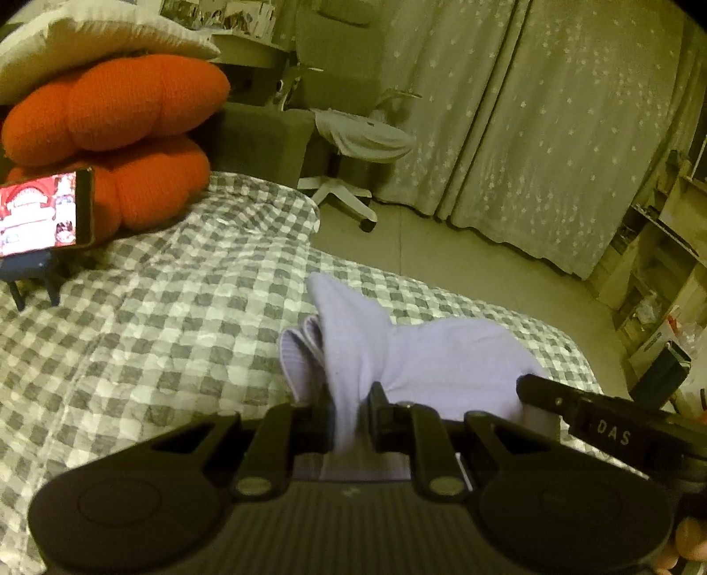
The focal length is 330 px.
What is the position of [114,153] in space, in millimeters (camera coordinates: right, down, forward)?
(-310, -209, 316)

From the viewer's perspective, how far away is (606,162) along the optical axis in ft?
4.599

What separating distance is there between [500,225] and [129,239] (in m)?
1.894

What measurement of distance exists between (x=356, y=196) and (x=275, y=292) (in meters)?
1.417

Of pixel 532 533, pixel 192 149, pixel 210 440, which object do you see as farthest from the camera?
pixel 192 149

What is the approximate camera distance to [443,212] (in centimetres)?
179.1

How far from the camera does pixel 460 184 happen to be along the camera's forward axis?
5.464 feet

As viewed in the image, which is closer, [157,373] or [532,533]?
[532,533]

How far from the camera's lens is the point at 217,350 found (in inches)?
10.02

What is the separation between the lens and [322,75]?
1.183 metres

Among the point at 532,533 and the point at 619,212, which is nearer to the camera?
the point at 532,533

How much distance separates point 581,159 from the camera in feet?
4.731

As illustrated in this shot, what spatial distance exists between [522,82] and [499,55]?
0.191 meters

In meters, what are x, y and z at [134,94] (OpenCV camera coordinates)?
(-0.242, -0.245, 0.252)

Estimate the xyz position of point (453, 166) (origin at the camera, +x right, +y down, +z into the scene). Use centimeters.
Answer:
(57.1, -79.9, 163.3)

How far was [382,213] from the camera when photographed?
1.695m

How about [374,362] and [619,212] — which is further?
[619,212]

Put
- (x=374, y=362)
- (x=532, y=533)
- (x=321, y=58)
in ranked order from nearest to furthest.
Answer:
(x=532, y=533) → (x=374, y=362) → (x=321, y=58)

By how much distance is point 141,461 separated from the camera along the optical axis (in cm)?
6.0

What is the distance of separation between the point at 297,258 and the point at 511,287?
56.14 inches

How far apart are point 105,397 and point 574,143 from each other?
2.174 meters

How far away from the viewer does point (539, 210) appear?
167.1cm

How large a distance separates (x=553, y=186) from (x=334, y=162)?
127.5cm
